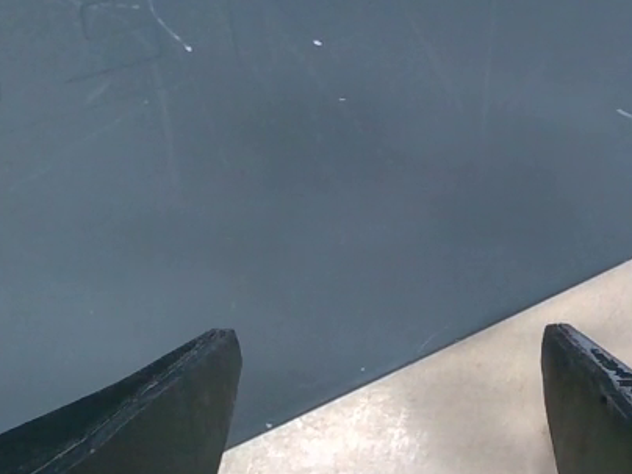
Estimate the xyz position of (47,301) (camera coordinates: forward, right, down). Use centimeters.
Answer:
(21.6, -7.9, 1.9)

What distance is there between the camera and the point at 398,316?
24.2cm

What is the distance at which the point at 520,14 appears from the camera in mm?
241

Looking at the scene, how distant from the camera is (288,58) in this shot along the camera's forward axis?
0.224 metres

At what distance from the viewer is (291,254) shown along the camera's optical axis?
23.1 centimetres

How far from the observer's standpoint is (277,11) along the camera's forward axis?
22.2 cm

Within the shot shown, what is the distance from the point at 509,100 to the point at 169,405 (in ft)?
0.591

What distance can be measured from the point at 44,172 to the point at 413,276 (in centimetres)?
12.3

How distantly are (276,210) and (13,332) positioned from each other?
0.085m

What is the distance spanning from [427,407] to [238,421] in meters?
0.101

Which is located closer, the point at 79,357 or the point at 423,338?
the point at 79,357

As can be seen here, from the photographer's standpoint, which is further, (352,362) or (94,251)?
(352,362)

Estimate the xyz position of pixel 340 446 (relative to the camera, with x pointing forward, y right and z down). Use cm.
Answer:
(29.2, 1.1, 9.0)

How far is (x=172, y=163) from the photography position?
220 millimetres

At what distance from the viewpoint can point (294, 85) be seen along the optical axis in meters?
0.225

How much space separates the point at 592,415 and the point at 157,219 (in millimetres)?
155

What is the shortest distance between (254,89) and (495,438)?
19.7cm

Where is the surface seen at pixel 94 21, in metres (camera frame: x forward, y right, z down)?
(0.211, -0.064, -0.064)

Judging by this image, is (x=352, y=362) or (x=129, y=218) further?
(x=352, y=362)

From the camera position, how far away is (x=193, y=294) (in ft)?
0.740

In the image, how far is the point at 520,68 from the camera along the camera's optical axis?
0.797ft
